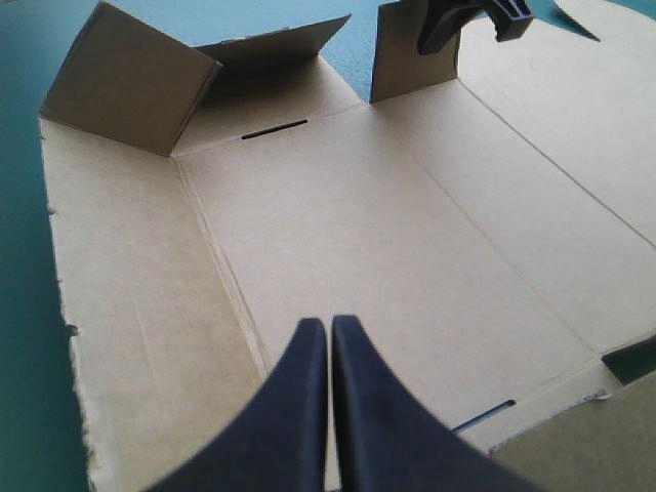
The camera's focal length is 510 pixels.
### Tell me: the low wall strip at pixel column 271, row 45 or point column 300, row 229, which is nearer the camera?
Point column 300, row 229, I think.

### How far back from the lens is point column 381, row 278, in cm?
Estimated at 33.0 centimeters.

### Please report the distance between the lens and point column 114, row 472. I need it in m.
It's about 0.192 meters away.

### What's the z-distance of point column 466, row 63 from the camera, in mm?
Approximately 518 millimeters.

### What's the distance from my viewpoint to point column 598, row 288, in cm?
32.6 centimeters from the camera.

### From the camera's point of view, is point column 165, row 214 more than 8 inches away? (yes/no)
yes

